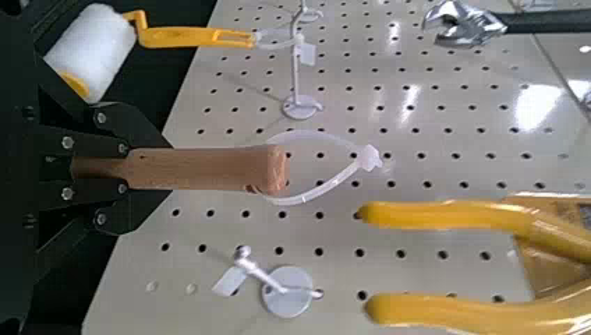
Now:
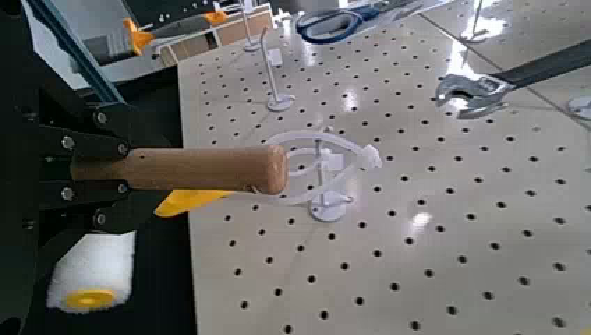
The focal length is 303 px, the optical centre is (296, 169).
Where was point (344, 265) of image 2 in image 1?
[288, 156]
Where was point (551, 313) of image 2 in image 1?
[441, 246]
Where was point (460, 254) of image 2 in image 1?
[392, 180]
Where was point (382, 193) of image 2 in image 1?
[353, 113]
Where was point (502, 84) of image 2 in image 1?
[495, 23]
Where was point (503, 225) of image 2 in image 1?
[446, 171]
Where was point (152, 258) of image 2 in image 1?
[143, 106]
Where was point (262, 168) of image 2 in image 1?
moved
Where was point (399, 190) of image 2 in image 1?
[369, 115]
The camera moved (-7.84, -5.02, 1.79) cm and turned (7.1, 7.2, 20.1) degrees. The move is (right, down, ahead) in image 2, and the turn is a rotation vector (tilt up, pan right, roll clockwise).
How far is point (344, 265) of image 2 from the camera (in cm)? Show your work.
In image 1: (288, 156)
Lens distortion: small
Without the rotation = (288, 156) rotated by (-7.1, -7.2, -20.1) degrees = (253, 203)
Disparity in x = 253 − 344 = -91 px
Pixels from centre = 253 − 296 = -43 px
Depth = (focal length × move right − pixels from centre × move ahead) ÷ disparity = (303 × (-7.84) − (-43) × 1.79) ÷ (-91) = (-2375.52 − (-76.97)) ÷ (-91) = -2298.55 ÷ (-91) = 25.3 cm
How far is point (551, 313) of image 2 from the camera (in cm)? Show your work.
In image 1: (441, 246)
Lens distortion: small
Without the rotation = (441, 246) rotated by (-7.1, -7.2, -20.1) degrees = (424, 234)
Disparity in x = 424 − 551 = -127 px
Pixels from centre = 424 − 296 = 128 px
Depth = (focal length × move right − pixels from centre × move ahead) ÷ disparity = (303 × (-7.84) − 128 × 1.79) ÷ (-127) = (-2375.52 − 229.12) ÷ (-127) = -2604.64 ÷ (-127) = 20.5 cm
